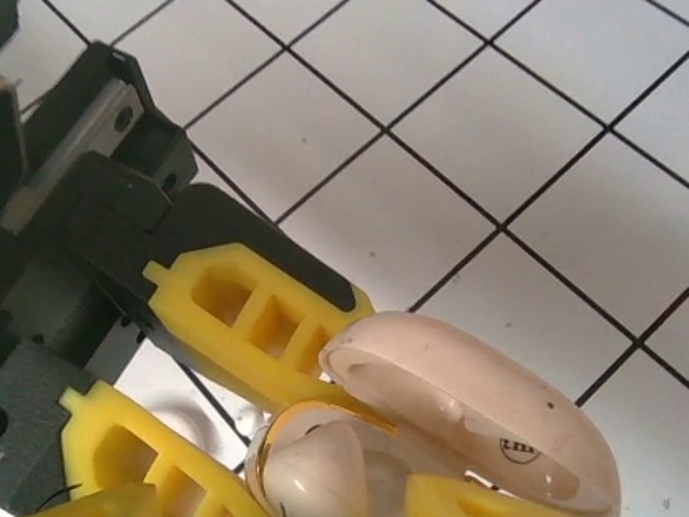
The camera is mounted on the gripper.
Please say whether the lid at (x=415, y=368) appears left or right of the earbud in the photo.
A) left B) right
B
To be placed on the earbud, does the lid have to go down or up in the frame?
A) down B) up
A
